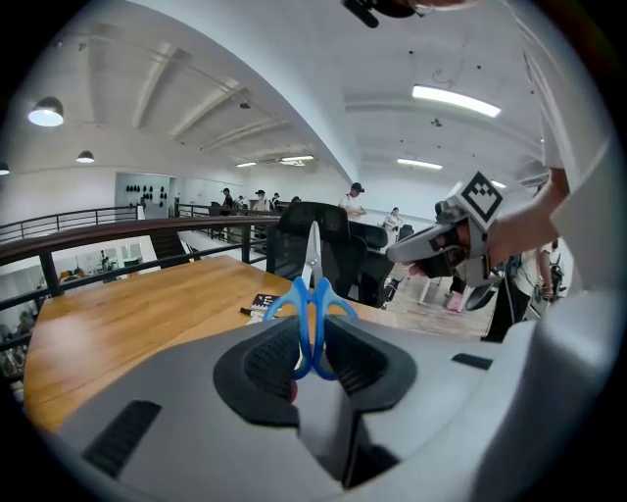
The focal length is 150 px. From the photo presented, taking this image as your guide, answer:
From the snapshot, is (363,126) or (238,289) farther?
(363,126)

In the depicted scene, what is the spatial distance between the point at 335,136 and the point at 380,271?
8.442ft

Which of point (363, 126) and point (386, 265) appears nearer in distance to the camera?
point (386, 265)

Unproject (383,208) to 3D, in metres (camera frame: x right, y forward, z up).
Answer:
(2.728, 5.255, 1.453)

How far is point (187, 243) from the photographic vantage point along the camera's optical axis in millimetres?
4002

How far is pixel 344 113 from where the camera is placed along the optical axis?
252.9 centimetres

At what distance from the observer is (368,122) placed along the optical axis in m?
2.940

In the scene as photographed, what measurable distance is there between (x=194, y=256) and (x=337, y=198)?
542.9 centimetres

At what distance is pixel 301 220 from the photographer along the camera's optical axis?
0.719m

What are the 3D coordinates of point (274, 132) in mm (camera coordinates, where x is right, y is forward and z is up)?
(-1135, 3766, 3438)

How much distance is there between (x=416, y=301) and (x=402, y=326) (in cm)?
83.4

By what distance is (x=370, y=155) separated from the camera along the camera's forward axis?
474.1 centimetres

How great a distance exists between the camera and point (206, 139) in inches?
155.27

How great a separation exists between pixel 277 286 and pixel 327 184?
561.3 centimetres

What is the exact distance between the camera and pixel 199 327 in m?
0.320

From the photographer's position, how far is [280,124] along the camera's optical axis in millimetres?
3296

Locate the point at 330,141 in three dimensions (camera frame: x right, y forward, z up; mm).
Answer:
(310, 2186, 1768)

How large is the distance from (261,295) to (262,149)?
613.8cm

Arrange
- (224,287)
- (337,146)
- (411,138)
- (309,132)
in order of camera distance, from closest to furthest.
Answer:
1. (224,287)
2. (309,132)
3. (337,146)
4. (411,138)

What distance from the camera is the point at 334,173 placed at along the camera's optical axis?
5.401 meters

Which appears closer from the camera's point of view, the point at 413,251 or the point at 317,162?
the point at 413,251

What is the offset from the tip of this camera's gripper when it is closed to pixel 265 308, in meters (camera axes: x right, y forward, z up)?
(-0.162, 0.349, -0.154)

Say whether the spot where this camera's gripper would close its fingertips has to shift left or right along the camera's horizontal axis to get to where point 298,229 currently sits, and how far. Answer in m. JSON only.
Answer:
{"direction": "left", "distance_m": 0.078}

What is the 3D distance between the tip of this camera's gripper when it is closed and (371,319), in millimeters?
480

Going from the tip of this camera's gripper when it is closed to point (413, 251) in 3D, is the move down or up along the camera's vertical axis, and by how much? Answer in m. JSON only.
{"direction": "up", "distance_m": 0.046}

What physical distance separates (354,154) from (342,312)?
461.1 cm

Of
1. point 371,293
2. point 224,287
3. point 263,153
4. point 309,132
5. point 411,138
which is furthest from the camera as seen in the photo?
point 263,153
